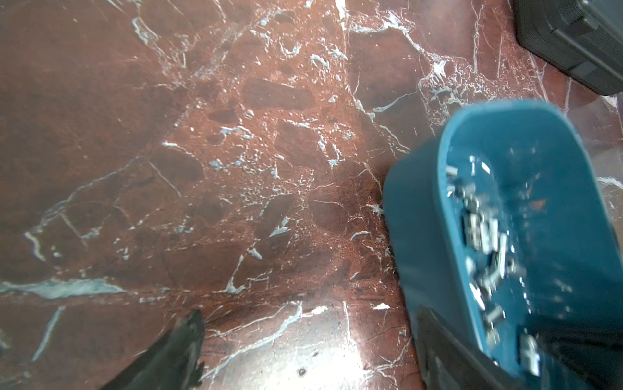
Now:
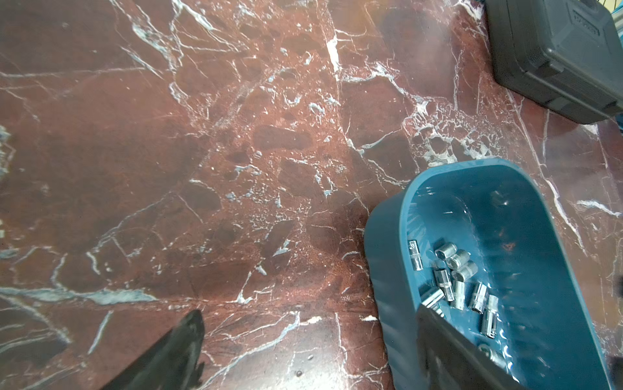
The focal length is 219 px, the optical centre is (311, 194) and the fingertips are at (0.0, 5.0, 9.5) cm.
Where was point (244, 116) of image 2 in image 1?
[231, 66]
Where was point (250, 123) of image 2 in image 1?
[238, 75]
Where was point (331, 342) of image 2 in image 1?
[339, 335]
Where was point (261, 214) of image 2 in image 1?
[254, 186]
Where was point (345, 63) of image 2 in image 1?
[353, 10]
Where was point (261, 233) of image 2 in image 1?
[254, 209]
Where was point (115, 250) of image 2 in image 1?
[64, 230]
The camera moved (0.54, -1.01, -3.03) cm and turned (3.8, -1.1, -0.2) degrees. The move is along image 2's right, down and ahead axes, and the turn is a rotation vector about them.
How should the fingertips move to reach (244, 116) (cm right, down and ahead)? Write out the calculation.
Same point in image 1: (231, 66)
Lens distortion: small
Without the rotation = (231, 66) rotated by (-3.8, 1.1, 0.2) degrees = (239, 85)
Parallax in y = 85 − 116 = -31 px
Pixels from centre = 85 − 194 = -109 px
Depth = (focal length × move down − pixels from centre × move ahead) / parallax = (219 × (-1.01) − (-109) × (-3.03)) / (-31) = (-221.19 − 330.27) / (-31) = -551.46 / (-31) = 17.8 cm
Right of the camera ≈ -5.4 cm
Down from the camera ≈ -5.9 cm
From the fingertips = (right, down, depth) − fingertips = (-5.4, -5.9, 17.8) − (0.0, 5.0, 9.5) = (-5.4, -10.9, 8.3) cm
Between the fingers? no
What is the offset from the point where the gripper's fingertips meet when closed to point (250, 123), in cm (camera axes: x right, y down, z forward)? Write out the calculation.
Same point in image 1: (238, 75)
Lens distortion: small
Without the rotation = (238, 75) rotated by (-3.8, 1.1, 0.2) degrees = (245, 94)
Parallax in y = 94 − 123 = -29 px
Pixels from centre = 94 − 194 = -100 px
Depth = (focal length × move down − pixels from centre × move ahead) / parallax = (219 × (-1.01) − (-100) × (-3.03)) / (-29) = (-221.19 − 303) / (-29) = -524.19 / (-29) = 18.1 cm
Right of the camera ≈ -5.1 cm
Down from the camera ≈ -5.5 cm
From the fingertips = (right, down, depth) − fingertips = (-5.1, -5.5, 18.1) − (0.0, 5.0, 9.5) = (-5.1, -10.5, 8.6) cm
Between the fingers? no
